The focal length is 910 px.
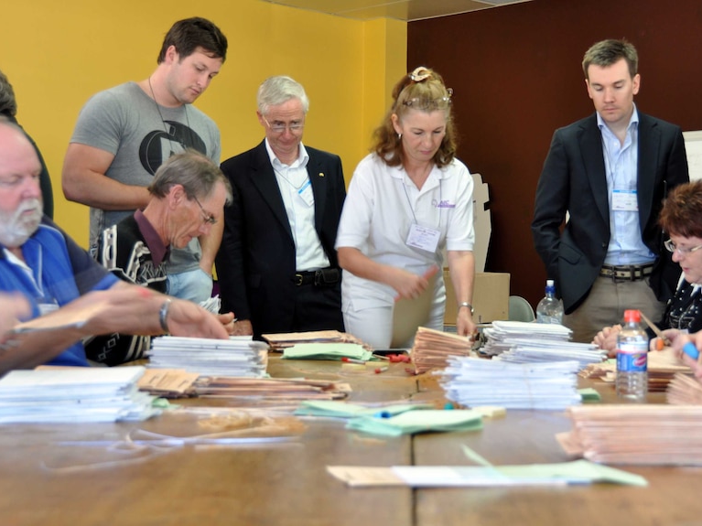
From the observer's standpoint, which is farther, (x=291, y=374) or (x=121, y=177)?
(x=121, y=177)

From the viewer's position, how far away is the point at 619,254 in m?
3.91

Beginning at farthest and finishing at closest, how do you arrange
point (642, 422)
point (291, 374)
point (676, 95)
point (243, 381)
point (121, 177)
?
1. point (676, 95)
2. point (121, 177)
3. point (291, 374)
4. point (243, 381)
5. point (642, 422)

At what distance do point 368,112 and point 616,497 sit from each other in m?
6.81

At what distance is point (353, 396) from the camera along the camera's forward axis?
7.29 feet

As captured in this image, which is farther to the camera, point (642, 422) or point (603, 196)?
point (603, 196)

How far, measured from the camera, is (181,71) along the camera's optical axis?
3755mm

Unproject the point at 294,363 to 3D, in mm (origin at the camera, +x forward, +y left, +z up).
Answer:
(2914, 183, -324)

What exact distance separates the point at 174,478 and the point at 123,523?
0.22 m

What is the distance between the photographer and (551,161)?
163 inches

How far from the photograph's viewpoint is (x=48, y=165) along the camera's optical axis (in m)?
5.92

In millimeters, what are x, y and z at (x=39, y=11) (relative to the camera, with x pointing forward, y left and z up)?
(5805, 1989, 1609)

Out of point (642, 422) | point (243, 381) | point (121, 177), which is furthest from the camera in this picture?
point (121, 177)

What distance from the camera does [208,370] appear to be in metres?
2.40

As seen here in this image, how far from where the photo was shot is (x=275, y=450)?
1.62 m

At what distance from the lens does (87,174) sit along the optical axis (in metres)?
3.57

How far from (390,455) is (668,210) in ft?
6.69

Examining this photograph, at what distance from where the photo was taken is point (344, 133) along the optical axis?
7.83 m

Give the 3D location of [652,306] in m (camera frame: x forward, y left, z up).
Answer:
(3.83, -1.28, -0.19)

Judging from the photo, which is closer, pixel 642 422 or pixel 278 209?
pixel 642 422

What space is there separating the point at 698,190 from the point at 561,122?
3.86 meters

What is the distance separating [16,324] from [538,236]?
8.94ft

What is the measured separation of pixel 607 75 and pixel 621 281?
34.8 inches
